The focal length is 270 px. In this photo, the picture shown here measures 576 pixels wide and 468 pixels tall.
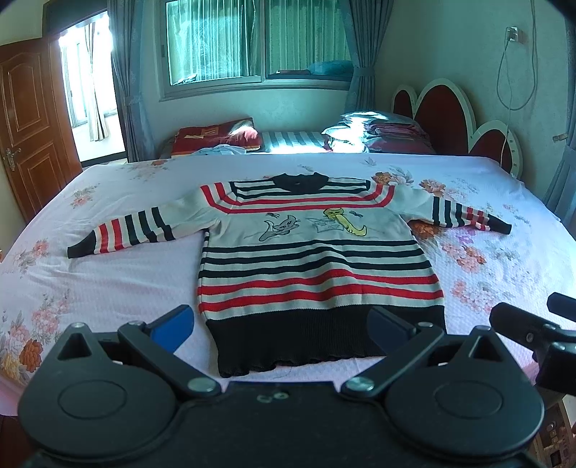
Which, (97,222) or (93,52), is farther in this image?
(93,52)

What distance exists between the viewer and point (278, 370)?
0.326 m

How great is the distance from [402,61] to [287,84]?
1039mm

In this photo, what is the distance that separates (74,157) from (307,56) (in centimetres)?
251.4

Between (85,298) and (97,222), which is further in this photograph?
(97,222)

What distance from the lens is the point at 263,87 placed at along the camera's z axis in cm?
192.6

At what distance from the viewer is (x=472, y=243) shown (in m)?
0.528

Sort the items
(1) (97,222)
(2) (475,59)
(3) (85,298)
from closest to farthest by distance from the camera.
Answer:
(3) (85,298)
(1) (97,222)
(2) (475,59)

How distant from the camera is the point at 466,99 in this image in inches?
45.15

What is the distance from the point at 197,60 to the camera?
5.853 ft

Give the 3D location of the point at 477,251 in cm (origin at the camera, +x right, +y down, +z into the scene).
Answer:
(45.1, 1.8, 50.1)

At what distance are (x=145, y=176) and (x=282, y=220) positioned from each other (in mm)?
522

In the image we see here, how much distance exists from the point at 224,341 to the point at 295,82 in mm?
2179

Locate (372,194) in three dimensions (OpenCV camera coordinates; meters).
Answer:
(0.236, -0.131, 0.669)

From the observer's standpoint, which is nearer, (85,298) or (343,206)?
(85,298)

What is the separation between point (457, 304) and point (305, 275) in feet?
0.936

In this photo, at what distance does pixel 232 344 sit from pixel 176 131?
7.058 feet

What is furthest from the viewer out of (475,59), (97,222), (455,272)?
(475,59)

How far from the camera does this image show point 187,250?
20.05 inches

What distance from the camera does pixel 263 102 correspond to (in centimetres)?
199.9

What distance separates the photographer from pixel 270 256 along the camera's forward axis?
0.499 meters

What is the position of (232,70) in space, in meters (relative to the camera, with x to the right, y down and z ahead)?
(-0.425, -1.463, 1.890)

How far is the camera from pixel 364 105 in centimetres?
198.1
